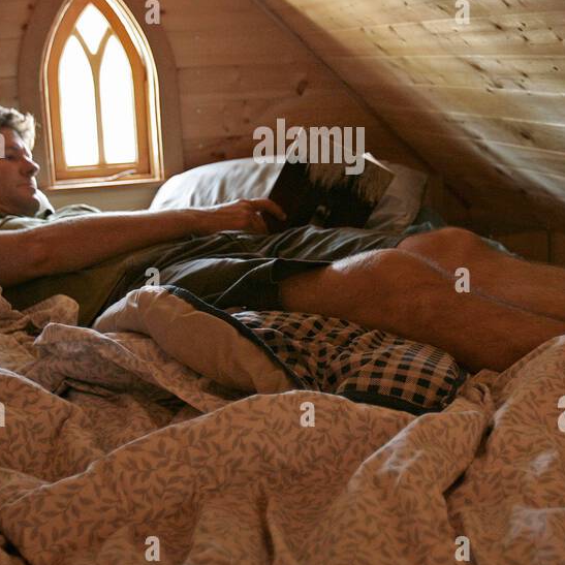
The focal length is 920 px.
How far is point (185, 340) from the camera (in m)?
1.54
